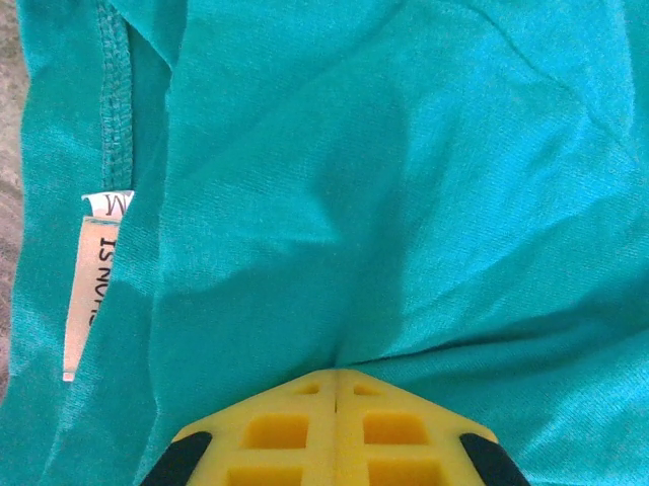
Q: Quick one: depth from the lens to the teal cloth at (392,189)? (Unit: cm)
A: 9.3 centimetres
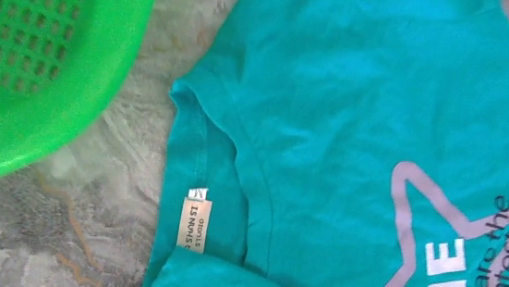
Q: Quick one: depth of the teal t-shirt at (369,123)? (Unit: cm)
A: 24.3 centimetres
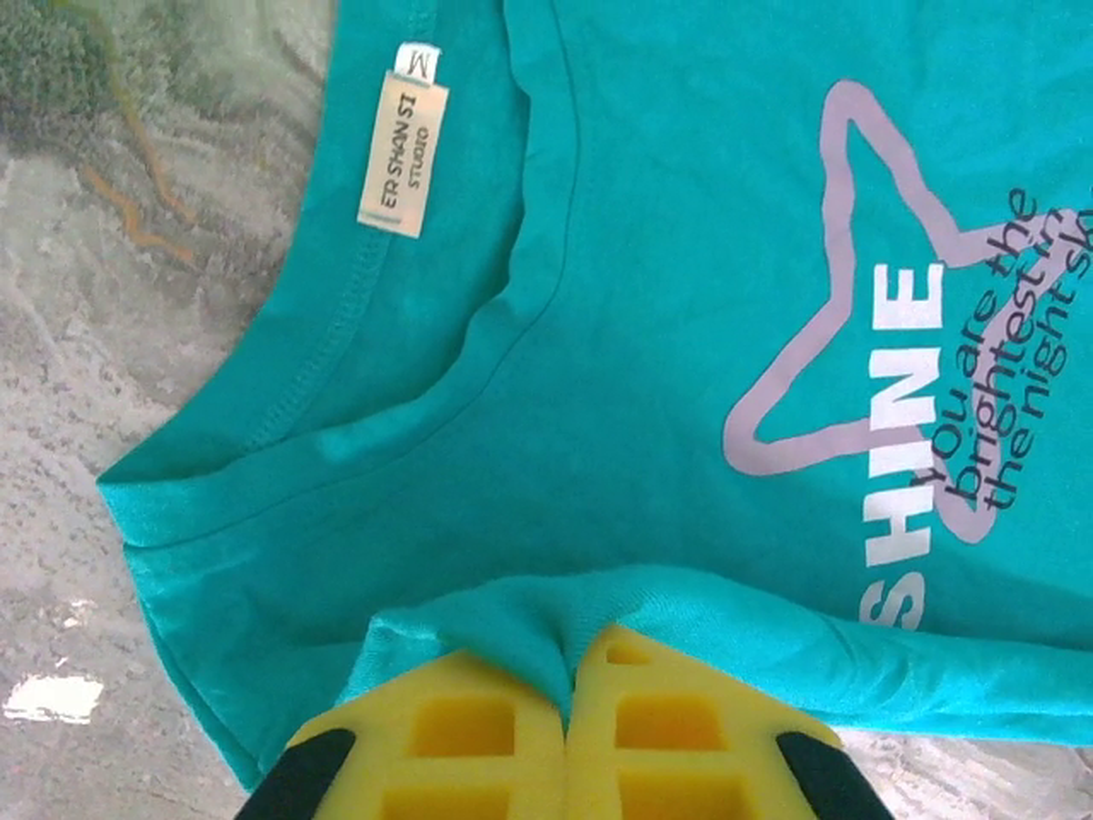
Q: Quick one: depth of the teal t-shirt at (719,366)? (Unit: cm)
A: 21.1 centimetres
